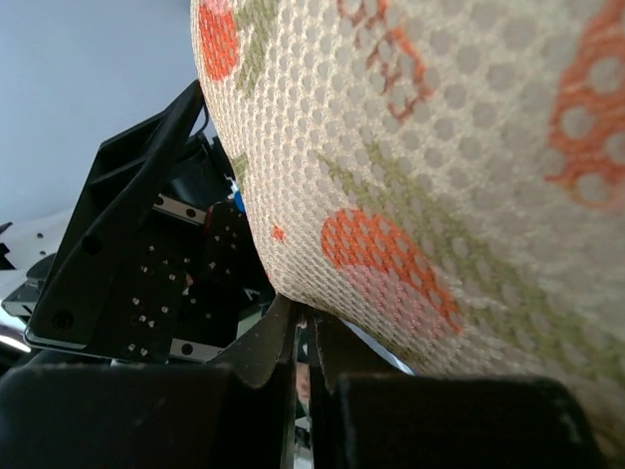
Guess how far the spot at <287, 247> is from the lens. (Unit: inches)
4 inches
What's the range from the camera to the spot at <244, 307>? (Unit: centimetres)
24 centimetres
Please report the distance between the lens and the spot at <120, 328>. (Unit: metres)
0.18 metres
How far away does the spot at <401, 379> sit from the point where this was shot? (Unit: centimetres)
3 centimetres
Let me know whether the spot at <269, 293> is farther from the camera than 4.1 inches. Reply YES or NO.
YES
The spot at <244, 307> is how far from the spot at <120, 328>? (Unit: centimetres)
7 centimetres
